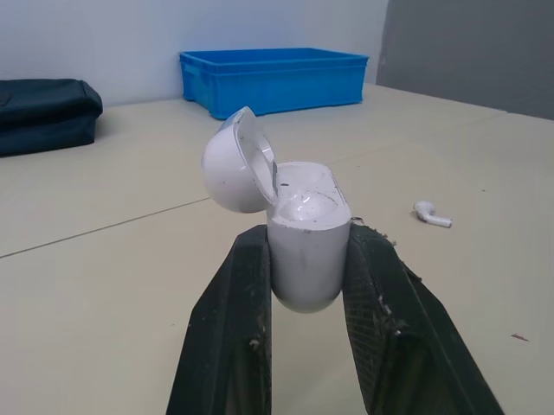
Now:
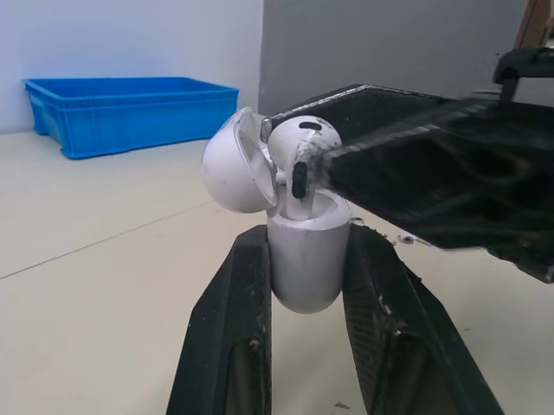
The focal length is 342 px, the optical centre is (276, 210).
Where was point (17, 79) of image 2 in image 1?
[174, 51]
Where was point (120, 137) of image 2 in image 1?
[259, 102]
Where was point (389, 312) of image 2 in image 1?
on the gripper
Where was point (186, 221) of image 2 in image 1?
hidden
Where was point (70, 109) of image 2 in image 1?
[221, 74]
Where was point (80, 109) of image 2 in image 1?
[229, 74]
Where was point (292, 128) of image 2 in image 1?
moved
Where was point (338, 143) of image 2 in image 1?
moved
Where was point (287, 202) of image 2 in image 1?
moved
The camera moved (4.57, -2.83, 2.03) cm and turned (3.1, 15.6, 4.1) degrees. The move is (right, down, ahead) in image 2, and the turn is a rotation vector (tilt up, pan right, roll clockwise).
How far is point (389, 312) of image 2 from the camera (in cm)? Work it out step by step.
Match in image 1: it moves with the camera, so can't triangulate
Depth by eye ≈ 6.1 cm
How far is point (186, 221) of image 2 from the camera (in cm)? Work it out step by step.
Match in image 1: hidden, so can't triangulate
Depth by eye ≈ 33.2 cm
